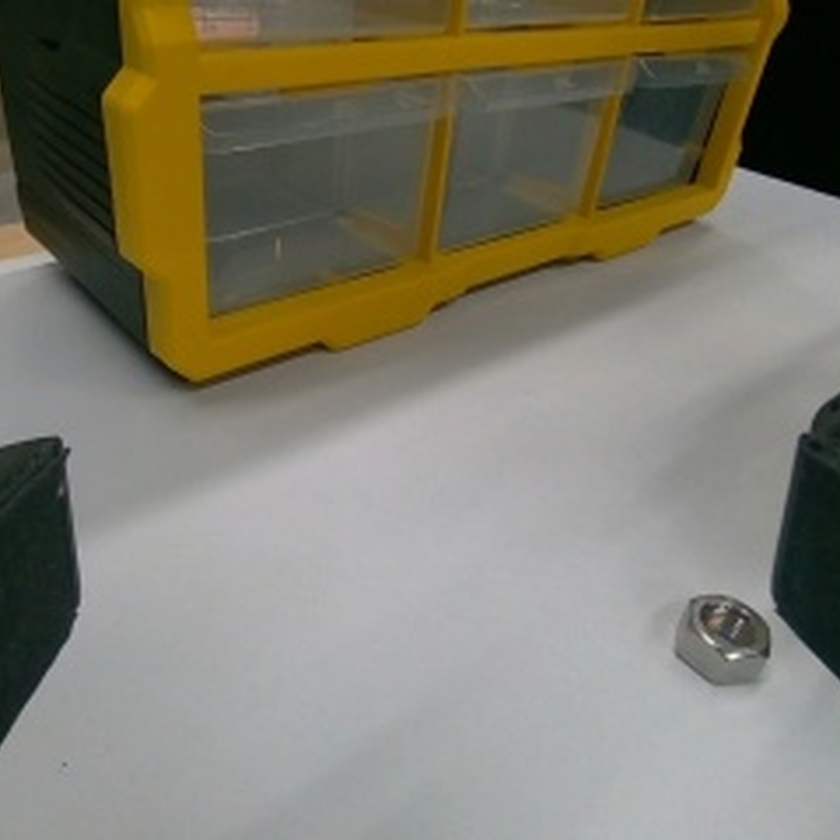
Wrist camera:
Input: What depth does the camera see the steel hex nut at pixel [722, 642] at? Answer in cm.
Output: About 19.7cm from the camera.
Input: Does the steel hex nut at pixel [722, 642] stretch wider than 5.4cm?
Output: No.
